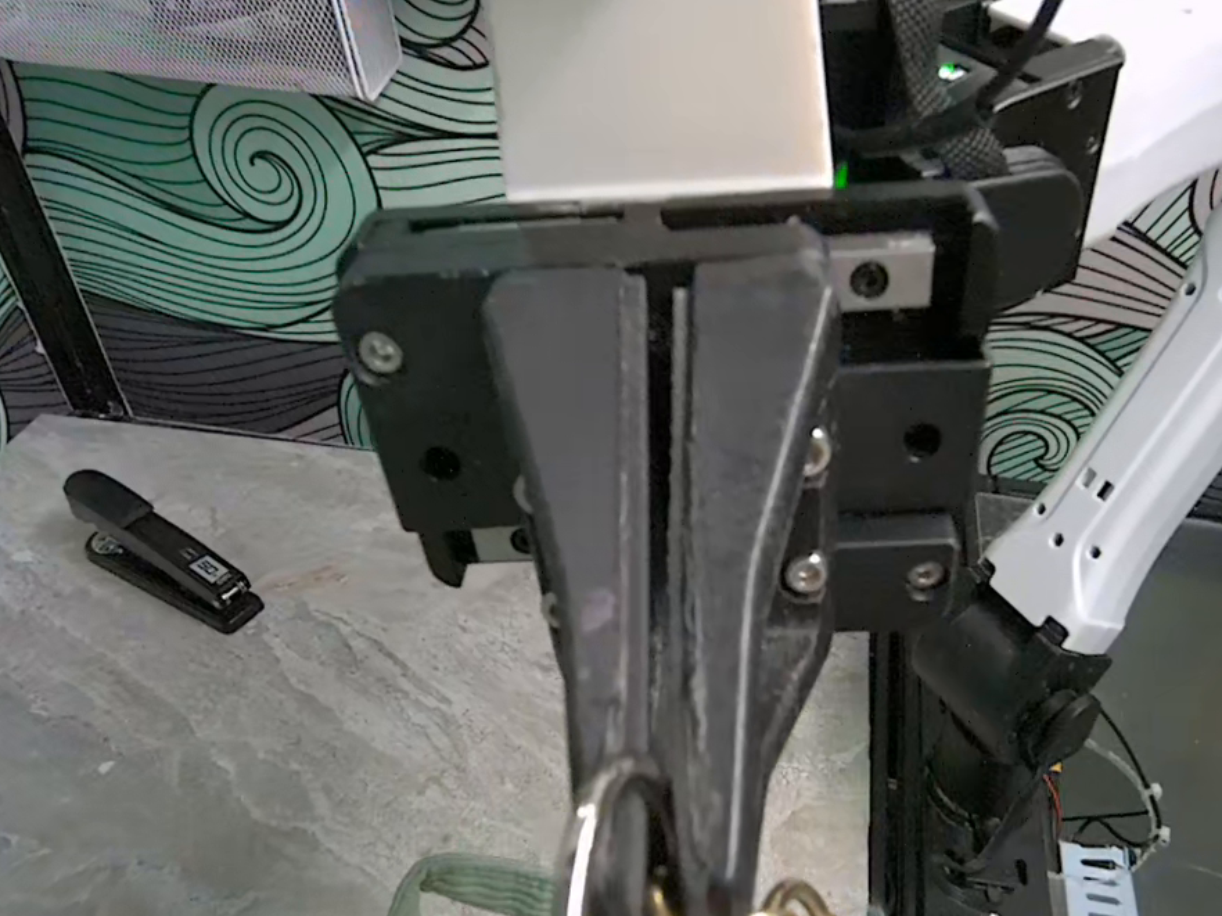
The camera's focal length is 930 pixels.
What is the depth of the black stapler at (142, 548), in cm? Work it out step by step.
Real size ≈ 16.1 cm
Edges: (62, 489), (246, 625)
Size in pixels = sqrt((246 - 62)^2 + (625 - 489)^2) = 229 px
Depth = focal length * real size / size in pixels = 930 * 16.1 / 229 = 65.4 cm
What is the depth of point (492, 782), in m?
0.558
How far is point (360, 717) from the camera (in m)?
0.587
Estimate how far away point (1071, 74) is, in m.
0.220
